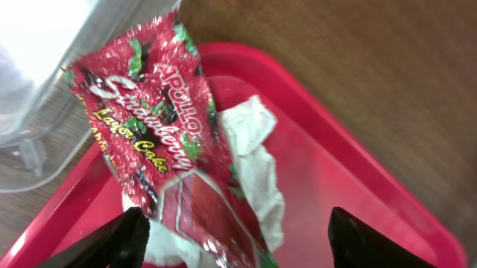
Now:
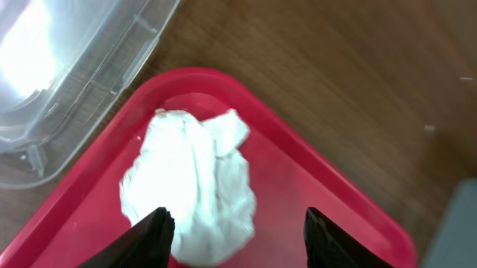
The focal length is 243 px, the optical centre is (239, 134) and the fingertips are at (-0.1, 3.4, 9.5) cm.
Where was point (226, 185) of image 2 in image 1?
[251, 188]
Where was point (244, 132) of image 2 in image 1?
[271, 123]
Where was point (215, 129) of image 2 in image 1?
[235, 122]
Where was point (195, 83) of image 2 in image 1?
[221, 63]
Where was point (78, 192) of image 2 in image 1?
[83, 196]
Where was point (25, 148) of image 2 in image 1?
[18, 142]
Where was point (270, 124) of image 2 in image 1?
[309, 114]
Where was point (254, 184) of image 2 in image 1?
[283, 186]
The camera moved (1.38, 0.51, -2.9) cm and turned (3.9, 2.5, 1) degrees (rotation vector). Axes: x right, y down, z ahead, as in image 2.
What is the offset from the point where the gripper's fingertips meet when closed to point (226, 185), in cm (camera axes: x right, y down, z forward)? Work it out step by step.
Match in image 1: (251, 188)
Lens distortion: small
With the camera's turn undone = (251, 188) rotated by (-3.9, -2.5, -1) degrees = (242, 205)
Disparity in y = 205 - 185 = 20 px
Pixels from centre = 205 - 134 = 71 px
Depth = (focal length * move down - pixels from centre * move ahead) / disparity = (243 * 0.51 - 71 * (-2.9)) / 20 = (123.93 - (-205.9)) / 20 = 329.83 / 20 = 16.5 cm
Right of the camera = (x - centre x) * depth / focal length = (226 - 239) * 16.5 / 243 = -0.9 cm
Down from the camera = (y - centre y) * depth / focal length = (185 - 134) * 16.5 / 243 = 3.5 cm
Offset = (right, down, depth) - fingertips = (-0.9, 3.5, 16.5) - (-0.1, 3.4, 9.5) = (-0.8, 0.1, 7.0) cm
Between the fingers? no
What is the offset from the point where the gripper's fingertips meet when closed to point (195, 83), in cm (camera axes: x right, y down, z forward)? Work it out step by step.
Match in image 1: (221, 63)
Lens distortion: small
With the camera's turn undone = (221, 63) rotated by (-3.9, -2.5, -1) degrees = (210, 81)
Disparity in x = 210 - 195 = 15 px
Pixels from centre = 210 - 239 = -29 px
Depth = (focal length * move right - pixels from centre * move ahead) / disparity = (243 * 1.38 - (-29) * (-2.9)) / 15 = (335.34 - 84.1) / 15 = 251.24 / 15 = 16.7 cm
Right of the camera = (x - centre x) * depth / focal length = (195 - 239) * 16.7 / 243 = -3.0 cm
Down from the camera = (y - centre y) * depth / focal length = (83 - 134) * 16.7 / 243 = -3.5 cm
Offset = (right, down, depth) - fingertips = (-3.0, -3.5, 16.7) - (-0.1, 3.4, 9.5) = (-2.9, -6.9, 7.2) cm
Between the fingers? no
